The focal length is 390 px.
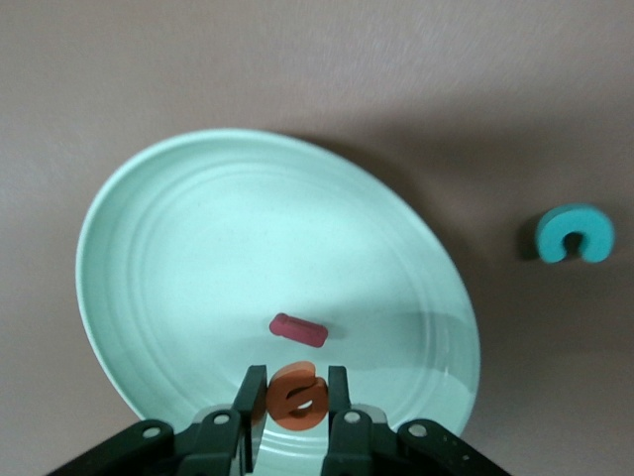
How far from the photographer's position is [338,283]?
0.588ft

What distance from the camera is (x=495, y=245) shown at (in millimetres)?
157

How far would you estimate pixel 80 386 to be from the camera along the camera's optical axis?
26.9 centimetres

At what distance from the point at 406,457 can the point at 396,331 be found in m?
0.077

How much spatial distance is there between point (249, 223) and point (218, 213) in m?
0.016

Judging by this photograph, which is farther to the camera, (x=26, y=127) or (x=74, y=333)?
(x=74, y=333)

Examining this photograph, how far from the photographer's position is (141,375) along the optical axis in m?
0.219

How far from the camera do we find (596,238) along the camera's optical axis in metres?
0.140

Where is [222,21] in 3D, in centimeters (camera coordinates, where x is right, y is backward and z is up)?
(-4.0, -15.6, 9.0)

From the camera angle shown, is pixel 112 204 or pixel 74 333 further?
pixel 74 333

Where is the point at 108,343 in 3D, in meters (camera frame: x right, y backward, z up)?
(-0.117, -0.210, -0.056)

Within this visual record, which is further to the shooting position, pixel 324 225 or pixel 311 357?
pixel 311 357

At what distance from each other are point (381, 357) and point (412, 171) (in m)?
0.090

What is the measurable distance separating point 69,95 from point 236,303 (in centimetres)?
13.2

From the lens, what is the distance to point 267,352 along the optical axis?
20.5cm

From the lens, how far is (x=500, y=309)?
6.56 inches

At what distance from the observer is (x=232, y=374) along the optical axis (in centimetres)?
21.7

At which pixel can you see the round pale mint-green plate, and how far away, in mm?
[178, 248], 197 mm
